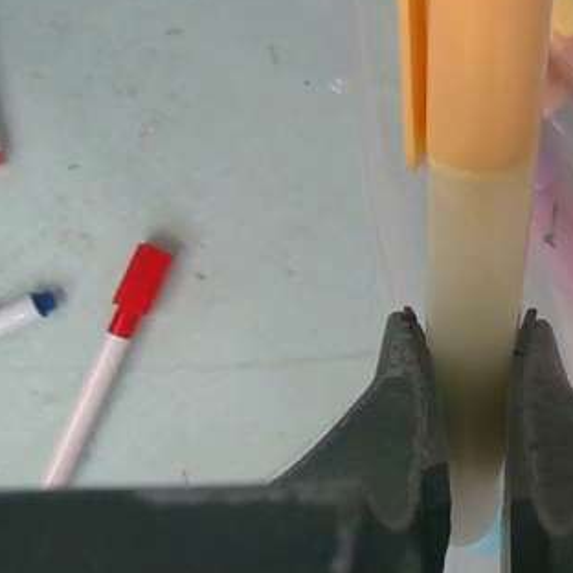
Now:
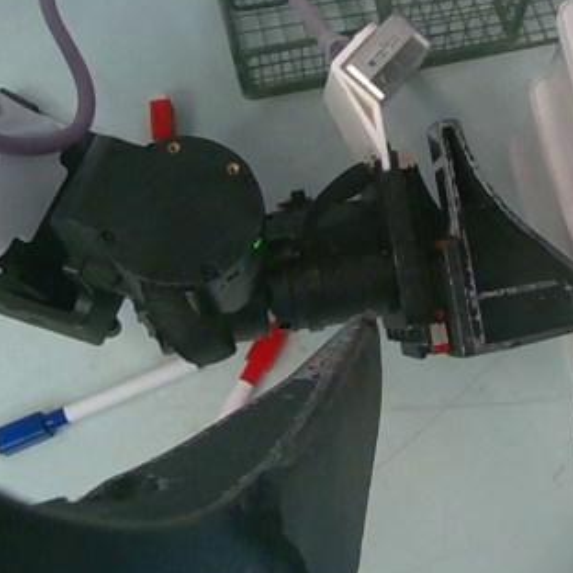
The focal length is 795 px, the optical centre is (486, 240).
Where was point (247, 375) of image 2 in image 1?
[118, 325]
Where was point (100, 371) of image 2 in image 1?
out of view
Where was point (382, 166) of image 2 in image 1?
moved
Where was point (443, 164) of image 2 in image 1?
moved
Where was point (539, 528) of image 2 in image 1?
hidden
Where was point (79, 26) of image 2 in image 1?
out of view
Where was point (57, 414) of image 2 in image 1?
out of view
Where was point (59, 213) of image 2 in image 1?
moved
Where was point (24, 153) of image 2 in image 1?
moved
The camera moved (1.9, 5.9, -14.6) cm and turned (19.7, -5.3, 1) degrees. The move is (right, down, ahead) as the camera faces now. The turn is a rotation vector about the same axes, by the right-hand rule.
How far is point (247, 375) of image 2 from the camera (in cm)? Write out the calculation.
In image 1: (118, 325)
Lens distortion: small
Without the rotation = (118, 325) rotated by (-19.7, 5.3, -1) degrees = (176, 621)
Disparity in y = 621 − 375 = 246 px
Pixels from centre = 621 − 240 = 381 px
Depth = (focal length × move down − pixels from centre × move ahead) / disparity = (795 × 5.9 − 381 × (-14.6)) / 246 = (4690.5 − (-5562.6)) / 246 = 10253.1 / 246 = 41.7 cm
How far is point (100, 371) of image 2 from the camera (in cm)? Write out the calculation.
In image 1: out of view, so can't triangulate
Depth by eye ≈ 41.2 cm
